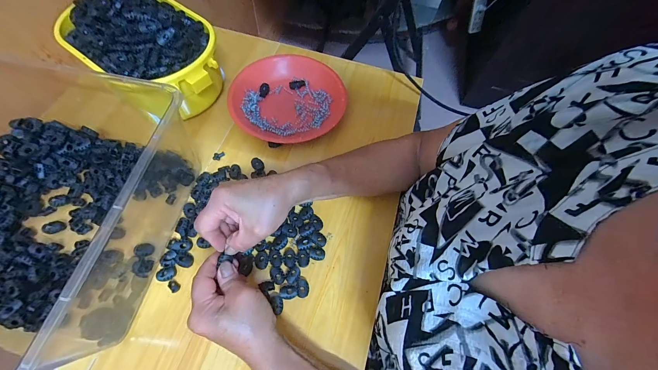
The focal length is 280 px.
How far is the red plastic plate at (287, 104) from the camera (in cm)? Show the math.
Endpoints: (227, 99), (347, 99)
Actual size ~ 20.9 cm
Size in pixels = 347 - 227 = 120 px
Depth = focal length * actual size / size in pixels = 280 * 20.9 / 120 = 48.8 cm
